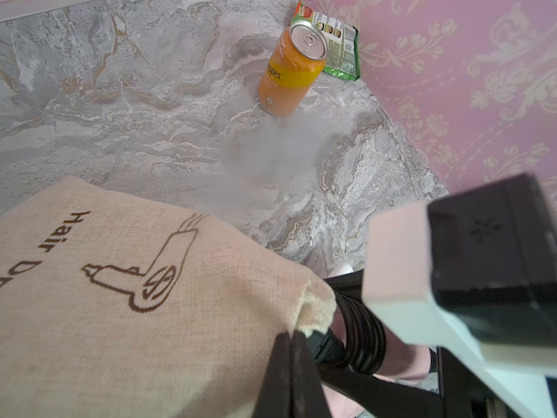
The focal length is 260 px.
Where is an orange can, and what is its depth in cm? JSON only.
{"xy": [298, 58], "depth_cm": 31.4}
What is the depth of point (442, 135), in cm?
56.5
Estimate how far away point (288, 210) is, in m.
0.374
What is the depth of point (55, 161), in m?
0.273
